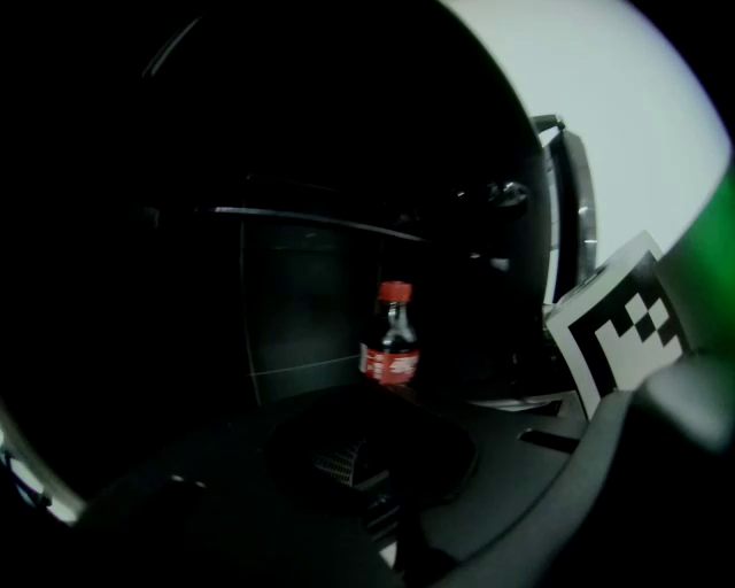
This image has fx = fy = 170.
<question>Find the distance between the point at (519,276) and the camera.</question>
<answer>Somewhere near 16.6 cm.</answer>
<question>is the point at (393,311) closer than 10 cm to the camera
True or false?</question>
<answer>false</answer>
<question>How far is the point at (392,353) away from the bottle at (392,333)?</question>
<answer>Approximately 1.8 cm.</answer>
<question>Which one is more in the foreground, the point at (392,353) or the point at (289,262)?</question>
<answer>Going with the point at (392,353).</answer>
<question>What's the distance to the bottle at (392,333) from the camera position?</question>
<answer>15.7 cm from the camera.</answer>
